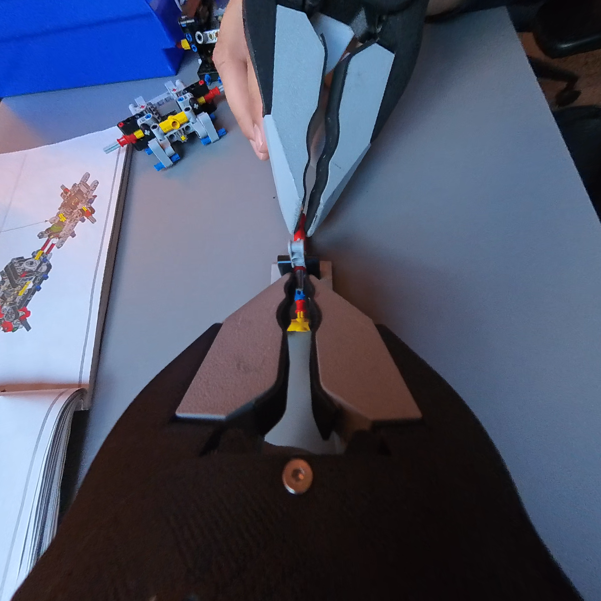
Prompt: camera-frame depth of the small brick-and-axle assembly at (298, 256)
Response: 13.9 cm

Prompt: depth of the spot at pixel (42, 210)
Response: 23.8 cm

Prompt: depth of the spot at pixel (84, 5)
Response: 22.3 cm

